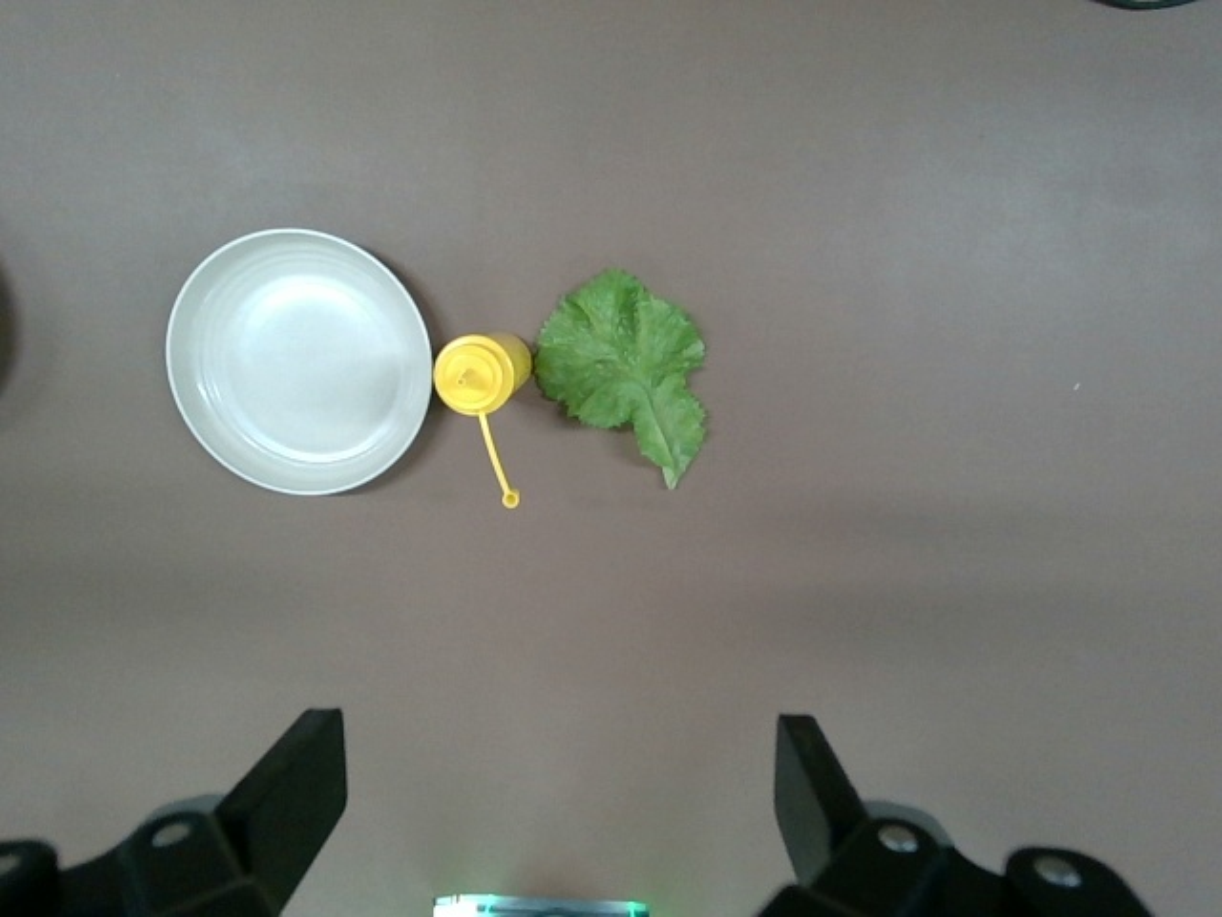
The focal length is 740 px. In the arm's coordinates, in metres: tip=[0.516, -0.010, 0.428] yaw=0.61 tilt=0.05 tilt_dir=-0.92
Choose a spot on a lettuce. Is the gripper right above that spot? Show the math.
Lettuce: at (621, 363)
Where the gripper would land: (595, 444)
Offset right in the picture ≈ 0.021 m
Offset up in the picture ≈ 0.063 m
Picture right, in the arm's axes = (cos(yaw), sin(yaw)) = (cos(0.61), sin(0.61)) = (0.820, 0.573)
Picture up, in the arm's axes = (-sin(yaw), cos(yaw)) = (-0.573, 0.820)
Move = offset right × picture right + offset up × picture up = 0.021 × (0.820, 0.573) + 0.063 × (-0.573, 0.820) = (-0.019, 0.064) m
Goal = tip + move = (0.516, -0.010) + (-0.019, 0.064) = (0.497, 0.054) m
Length of the move = √((-0.019)² + 0.064²) = 0.067 m
Lined up (within 0.02 m)? 0.067 ≥ 0.02, so no
